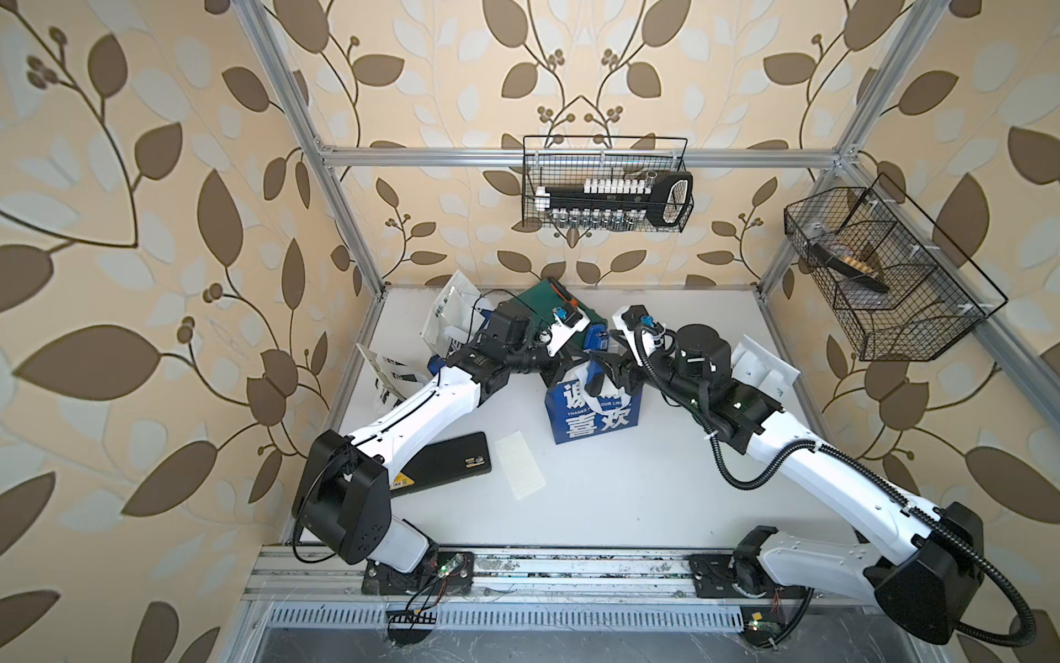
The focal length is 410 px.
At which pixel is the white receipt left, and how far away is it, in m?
(525, 475), 0.881 m
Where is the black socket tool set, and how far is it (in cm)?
(662, 200), 82.8 cm
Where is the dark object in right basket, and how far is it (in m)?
(837, 265), 0.752 m
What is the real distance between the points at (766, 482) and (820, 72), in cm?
82.0
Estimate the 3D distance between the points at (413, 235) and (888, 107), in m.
1.12
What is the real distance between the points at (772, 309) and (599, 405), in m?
0.72
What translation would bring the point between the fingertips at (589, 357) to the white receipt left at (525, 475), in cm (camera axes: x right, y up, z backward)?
-12.9, -26.3, -10.2
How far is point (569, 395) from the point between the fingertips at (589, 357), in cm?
10.4
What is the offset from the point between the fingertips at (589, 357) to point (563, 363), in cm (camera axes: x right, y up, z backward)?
-5.4, -0.4, 9.1
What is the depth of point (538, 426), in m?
0.94
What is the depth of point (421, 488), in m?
0.85
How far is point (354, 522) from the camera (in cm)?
42.6
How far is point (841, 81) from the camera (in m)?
0.82
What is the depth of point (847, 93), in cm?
84.1
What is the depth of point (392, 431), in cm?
47.8
